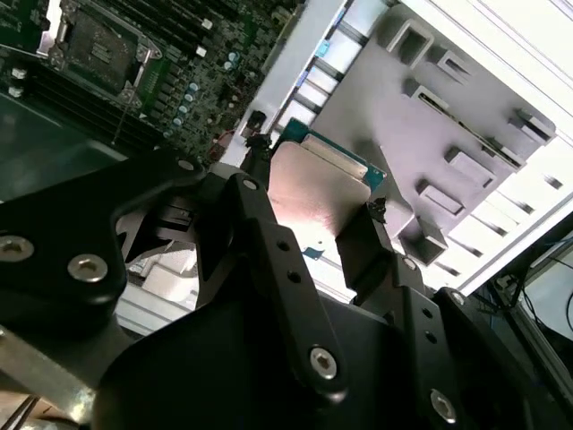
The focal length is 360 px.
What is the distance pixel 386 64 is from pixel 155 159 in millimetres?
309

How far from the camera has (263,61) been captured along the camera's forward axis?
0.338m

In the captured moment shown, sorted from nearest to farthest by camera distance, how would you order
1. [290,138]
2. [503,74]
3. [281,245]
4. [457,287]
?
[281,245] < [290,138] < [503,74] < [457,287]

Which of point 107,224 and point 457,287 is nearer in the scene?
point 107,224

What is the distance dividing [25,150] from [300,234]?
30.1 cm

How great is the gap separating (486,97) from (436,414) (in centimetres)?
37.4

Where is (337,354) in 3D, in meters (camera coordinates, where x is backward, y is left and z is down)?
(-0.065, -0.010, 0.026)

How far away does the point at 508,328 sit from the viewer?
1.142m

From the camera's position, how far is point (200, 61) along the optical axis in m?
0.341

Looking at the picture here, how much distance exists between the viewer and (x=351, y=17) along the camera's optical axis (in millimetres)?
333

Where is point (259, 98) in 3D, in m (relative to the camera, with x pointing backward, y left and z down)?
(-0.209, 0.015, -0.067)

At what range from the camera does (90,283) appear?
6.1 centimetres

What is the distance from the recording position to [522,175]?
1.315ft

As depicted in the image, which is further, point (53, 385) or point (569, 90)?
point (569, 90)

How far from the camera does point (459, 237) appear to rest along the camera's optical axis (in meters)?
0.449

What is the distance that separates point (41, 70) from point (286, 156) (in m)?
0.347

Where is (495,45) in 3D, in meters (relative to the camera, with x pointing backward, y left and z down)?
(-0.336, -0.202, -0.161)

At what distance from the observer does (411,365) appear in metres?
0.073

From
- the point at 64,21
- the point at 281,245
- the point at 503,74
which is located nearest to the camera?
the point at 281,245

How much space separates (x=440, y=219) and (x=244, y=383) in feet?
1.370

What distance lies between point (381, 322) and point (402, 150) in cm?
33.1

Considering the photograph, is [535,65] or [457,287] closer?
[535,65]

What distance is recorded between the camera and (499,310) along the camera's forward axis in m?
1.175
